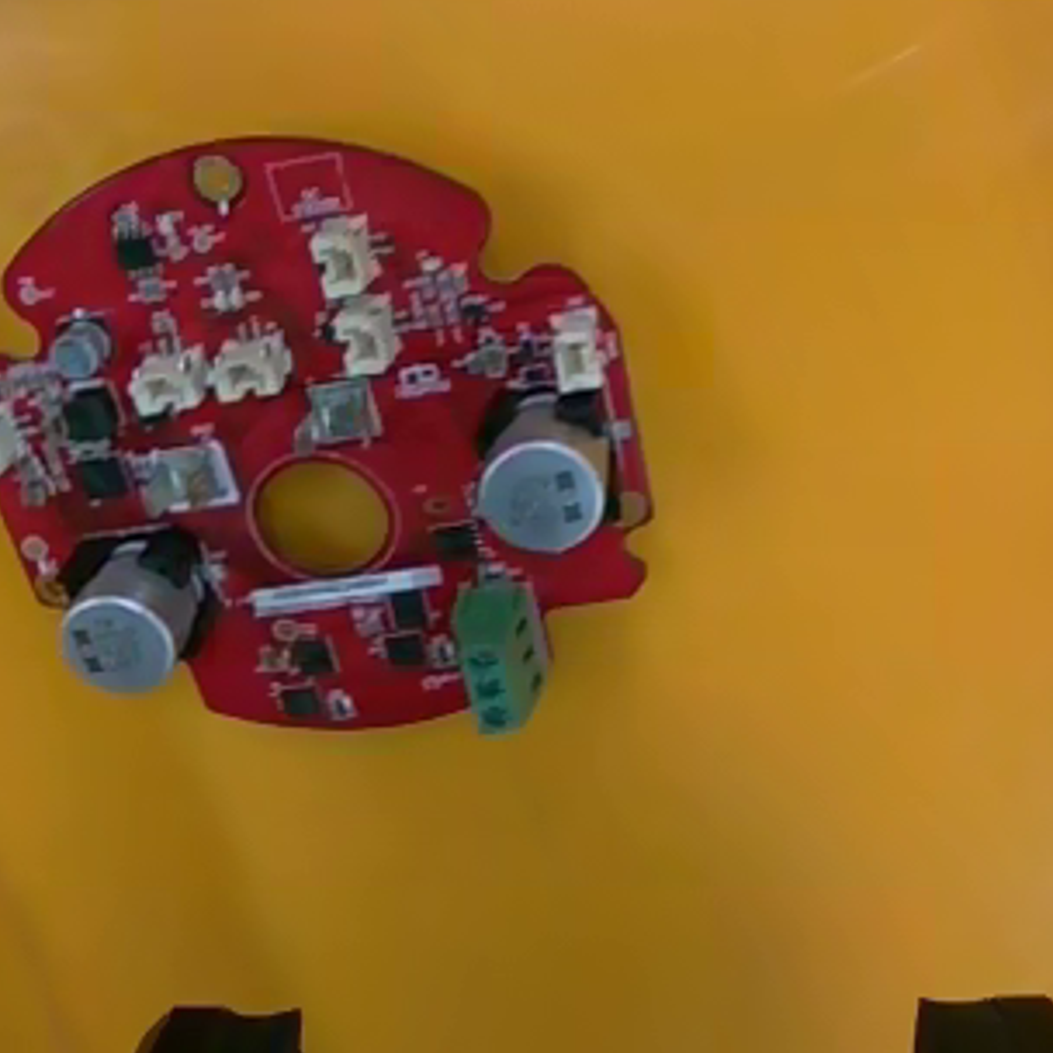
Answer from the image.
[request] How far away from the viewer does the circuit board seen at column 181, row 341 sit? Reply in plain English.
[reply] From the viewpoint of this photo, the circuit board seen at column 181, row 341 is 0.177m away.
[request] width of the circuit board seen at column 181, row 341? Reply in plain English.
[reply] The span of the circuit board seen at column 181, row 341 from edge to edge is 0.088m.
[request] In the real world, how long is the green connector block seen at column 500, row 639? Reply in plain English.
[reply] The physical length of the green connector block seen at column 500, row 639 comes to roughly 0.021m.
